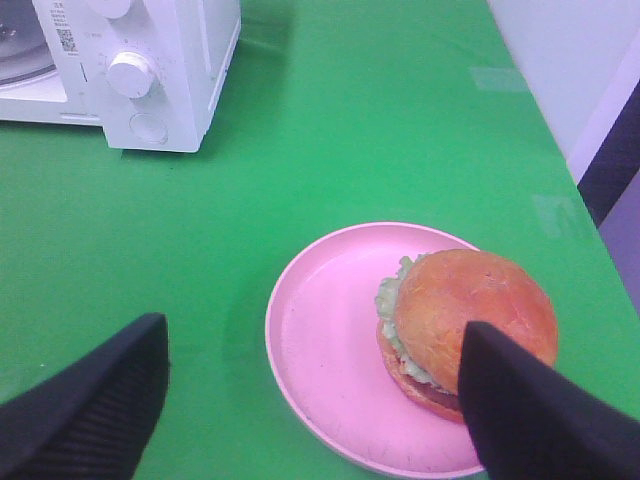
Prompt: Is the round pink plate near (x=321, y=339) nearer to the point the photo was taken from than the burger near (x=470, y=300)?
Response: no

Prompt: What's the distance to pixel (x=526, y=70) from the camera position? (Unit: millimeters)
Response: 659 mm

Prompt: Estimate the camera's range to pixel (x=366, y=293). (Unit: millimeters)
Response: 419 mm

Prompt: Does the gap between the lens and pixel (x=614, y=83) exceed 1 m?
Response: no

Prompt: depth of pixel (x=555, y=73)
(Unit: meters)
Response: 0.591 m

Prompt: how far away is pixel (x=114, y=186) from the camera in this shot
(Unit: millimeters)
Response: 497 mm

